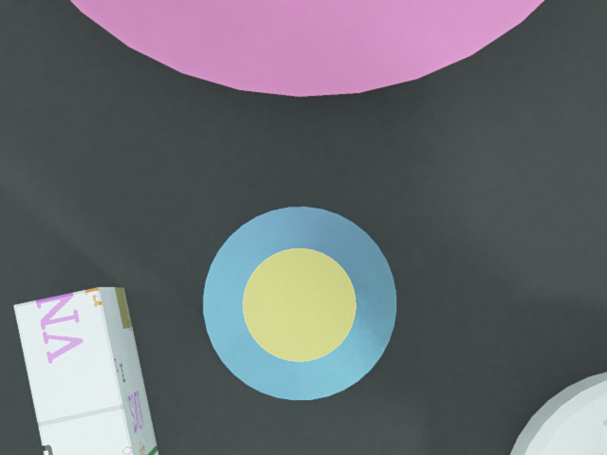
The real-world distance between the bottle at <300, 303> and the spot at <314, 196> is approximately 15.0 cm.
Taking depth into account, the spot at <310, 412> and the spot at <499, 23> are 15.3 cm apart.
The bottle at <300, 303> is at a depth of 41.0 cm.
The spot at <271, 409> appears at a camera distance of 55.3 cm.
The distance from the camera to the spot at <588, 384> is 53.2 cm.
Measured point to point, the spot at <84, 420> and the spot at <588, 384> are 17.3 cm apart.
The camera depth at the spot at <84, 420> is 48.3 cm.
